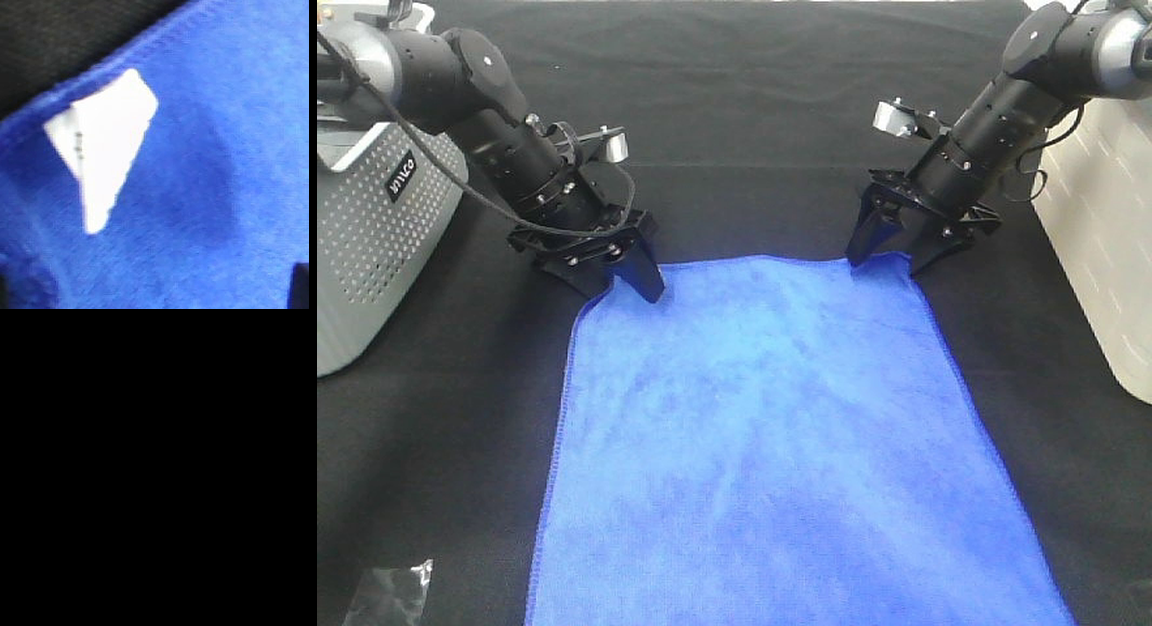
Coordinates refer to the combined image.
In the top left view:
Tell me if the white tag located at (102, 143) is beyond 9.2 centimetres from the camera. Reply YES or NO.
YES

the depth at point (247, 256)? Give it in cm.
Depth: 14.7 centimetres.

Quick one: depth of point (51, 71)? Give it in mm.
That's 119 millimetres.

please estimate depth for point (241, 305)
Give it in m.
Maybe 0.148 metres.

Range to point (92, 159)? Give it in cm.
12.3 centimetres.

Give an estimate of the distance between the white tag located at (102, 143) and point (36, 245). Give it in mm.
That's roughly 28 millimetres.

